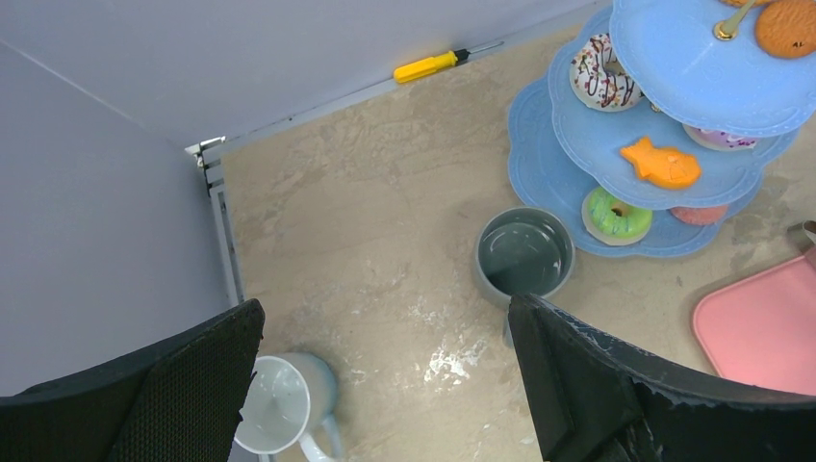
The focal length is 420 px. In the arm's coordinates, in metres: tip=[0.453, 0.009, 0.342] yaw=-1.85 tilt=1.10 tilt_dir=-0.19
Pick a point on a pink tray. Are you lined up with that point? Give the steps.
Pink tray: pixel (754, 318)
Where the gripper would land if it went straight down: (457, 333)
Offset right in the image ≈ 0.298 m
Offset up in the image ≈ 0.014 m
Image right, in the arm's axes = (cos(yaw), sin(yaw)) = (cos(-1.85), sin(-1.85)) = (-0.276, -0.961)
Image up, in the arm's axes = (-sin(yaw), cos(yaw)) = (0.961, -0.276)
Move = offset right × image right + offset up × image up = 0.298 × (-0.276, -0.961) + 0.014 × (0.961, -0.276) = (-0.069, -0.290) m
Goal = tip + move = (0.453, 0.009) + (-0.069, -0.290) = (0.384, -0.281) m
Length of the move = √((-0.069)² + (-0.290)²) = 0.298 m
Lined up (within 0.02 m)? 0.298 ≥ 0.02, so no
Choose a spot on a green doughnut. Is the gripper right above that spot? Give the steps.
Green doughnut: pixel (616, 220)
Where the gripper would land if it went straight down: (457, 333)
Offset right in the image ≈ 0.164 m
Offset up in the image ≈ 0.109 m
Image right, in the arm's axes = (cos(yaw), sin(yaw)) = (cos(-1.85), sin(-1.85)) = (-0.276, -0.961)
Image up, in the arm's axes = (-sin(yaw), cos(yaw)) = (0.961, -0.276)
Move = offset right × image right + offset up × image up = 0.164 × (-0.276, -0.961) + 0.109 × (0.961, -0.276) = (0.059, -0.188) m
Goal = tip + move = (0.453, 0.009) + (0.059, -0.188) = (0.512, -0.179) m
Length of the move = √(0.059² + (-0.188)²) = 0.197 m
Lined up (within 0.02 m)? 0.197 ≥ 0.02, so no
